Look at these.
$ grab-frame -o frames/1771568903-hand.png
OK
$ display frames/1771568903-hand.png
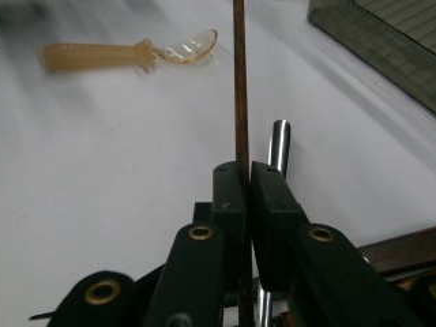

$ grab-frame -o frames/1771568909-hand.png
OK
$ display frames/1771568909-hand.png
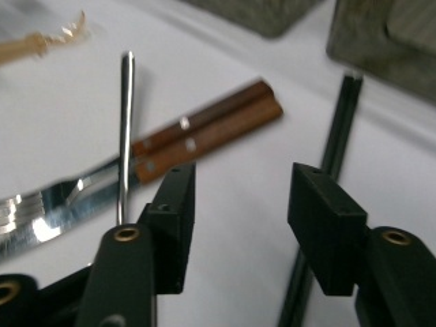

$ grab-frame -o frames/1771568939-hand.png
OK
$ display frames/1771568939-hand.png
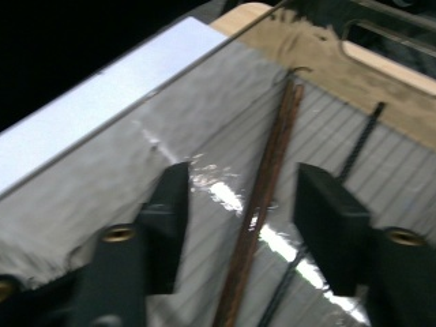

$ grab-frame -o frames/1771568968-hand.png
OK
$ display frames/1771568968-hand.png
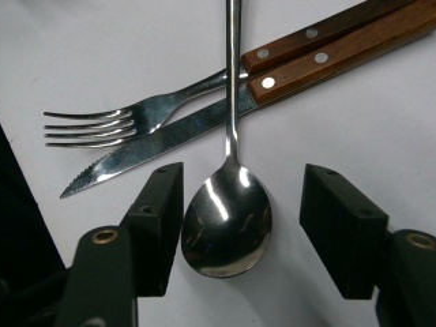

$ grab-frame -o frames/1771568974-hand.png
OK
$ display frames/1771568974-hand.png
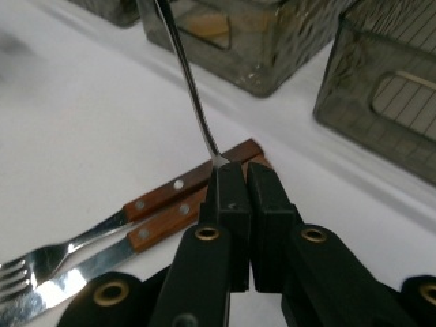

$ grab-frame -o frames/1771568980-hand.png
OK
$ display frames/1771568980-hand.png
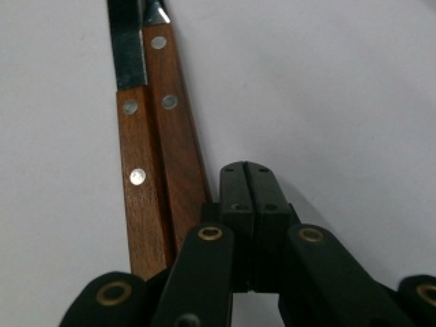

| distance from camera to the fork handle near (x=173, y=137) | 11 centimeters |
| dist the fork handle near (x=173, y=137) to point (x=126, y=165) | 2 centimeters |
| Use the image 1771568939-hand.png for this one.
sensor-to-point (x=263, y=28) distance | 21 centimeters |
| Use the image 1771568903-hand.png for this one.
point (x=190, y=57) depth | 22 centimeters |
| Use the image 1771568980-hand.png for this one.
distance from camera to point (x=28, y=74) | 13 centimeters |
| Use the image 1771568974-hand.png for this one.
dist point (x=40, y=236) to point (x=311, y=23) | 24 centimeters |
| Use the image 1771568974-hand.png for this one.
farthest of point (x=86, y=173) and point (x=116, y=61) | point (x=116, y=61) |
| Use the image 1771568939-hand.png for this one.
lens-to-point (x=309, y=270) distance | 18 centimeters |
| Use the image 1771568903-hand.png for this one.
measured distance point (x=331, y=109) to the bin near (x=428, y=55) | 6 centimeters |
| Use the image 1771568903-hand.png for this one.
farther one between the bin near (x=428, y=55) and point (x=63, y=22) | point (x=63, y=22) |
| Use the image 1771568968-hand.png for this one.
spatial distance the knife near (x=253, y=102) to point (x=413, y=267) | 10 centimeters |
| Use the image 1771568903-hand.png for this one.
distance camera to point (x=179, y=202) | 16 centimeters |
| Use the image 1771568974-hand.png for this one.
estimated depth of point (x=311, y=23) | 23 centimeters |
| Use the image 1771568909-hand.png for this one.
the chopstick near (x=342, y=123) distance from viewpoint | 18 centimeters |
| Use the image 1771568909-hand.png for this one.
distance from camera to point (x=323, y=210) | 8 centimeters |
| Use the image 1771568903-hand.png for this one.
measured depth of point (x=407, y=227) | 14 centimeters |
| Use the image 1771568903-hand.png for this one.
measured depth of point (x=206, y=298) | 5 centimeters |
